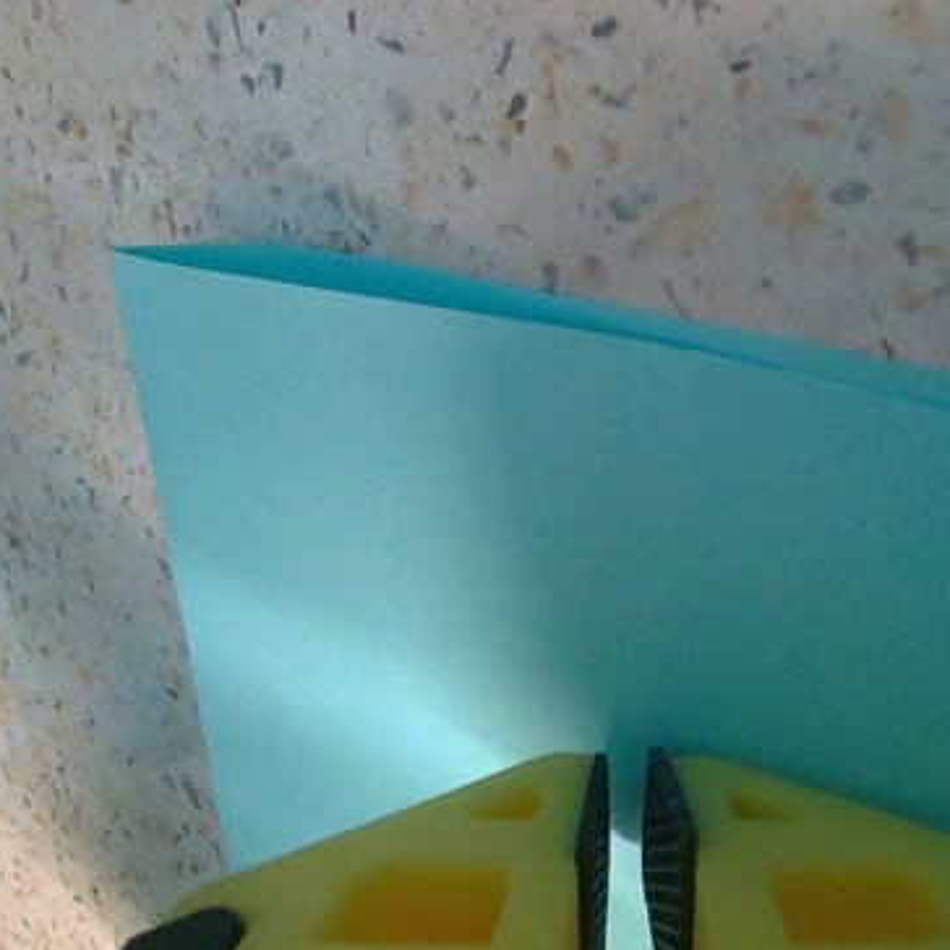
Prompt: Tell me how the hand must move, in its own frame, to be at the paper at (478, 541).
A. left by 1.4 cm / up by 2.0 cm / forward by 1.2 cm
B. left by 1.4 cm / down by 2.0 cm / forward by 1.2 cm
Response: A

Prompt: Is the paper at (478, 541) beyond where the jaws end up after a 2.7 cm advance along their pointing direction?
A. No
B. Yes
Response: A

